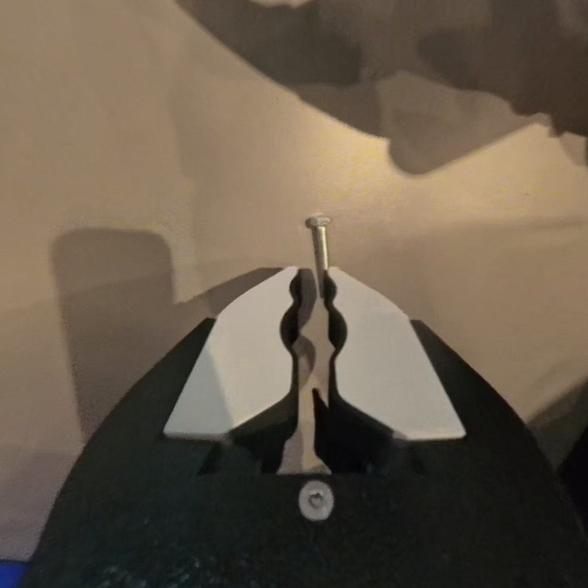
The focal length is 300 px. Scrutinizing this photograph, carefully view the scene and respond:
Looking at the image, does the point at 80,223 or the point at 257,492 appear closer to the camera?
the point at 257,492

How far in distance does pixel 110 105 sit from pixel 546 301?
10.37 inches

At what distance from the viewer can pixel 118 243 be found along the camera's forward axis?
0.483ft

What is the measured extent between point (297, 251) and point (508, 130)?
12.9 cm

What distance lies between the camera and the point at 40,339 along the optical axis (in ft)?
0.512

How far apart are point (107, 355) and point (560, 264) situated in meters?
0.271

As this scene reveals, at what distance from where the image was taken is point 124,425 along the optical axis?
6.7 centimetres

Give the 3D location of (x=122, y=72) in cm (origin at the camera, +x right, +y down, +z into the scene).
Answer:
(-6.9, -9.1, 12.7)

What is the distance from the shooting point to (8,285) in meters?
0.147

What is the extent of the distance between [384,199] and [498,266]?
86mm

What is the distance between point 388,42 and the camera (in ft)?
0.438

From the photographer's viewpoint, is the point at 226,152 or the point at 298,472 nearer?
the point at 226,152

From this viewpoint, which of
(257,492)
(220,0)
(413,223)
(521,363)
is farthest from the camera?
(521,363)

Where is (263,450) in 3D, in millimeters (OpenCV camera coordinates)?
(-7, 36, 71)

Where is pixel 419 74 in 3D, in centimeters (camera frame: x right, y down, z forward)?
(6.1, -10.5, 13.9)

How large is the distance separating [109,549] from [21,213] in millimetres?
149

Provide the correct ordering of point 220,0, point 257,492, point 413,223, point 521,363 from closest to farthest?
point 257,492 < point 220,0 < point 413,223 < point 521,363

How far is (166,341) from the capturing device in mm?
164

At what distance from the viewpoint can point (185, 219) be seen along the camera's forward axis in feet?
0.483

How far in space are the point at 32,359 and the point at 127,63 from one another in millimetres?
144

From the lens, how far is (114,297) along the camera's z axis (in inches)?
6.08

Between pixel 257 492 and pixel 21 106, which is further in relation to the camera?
pixel 21 106

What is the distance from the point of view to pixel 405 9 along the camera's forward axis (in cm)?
13.0
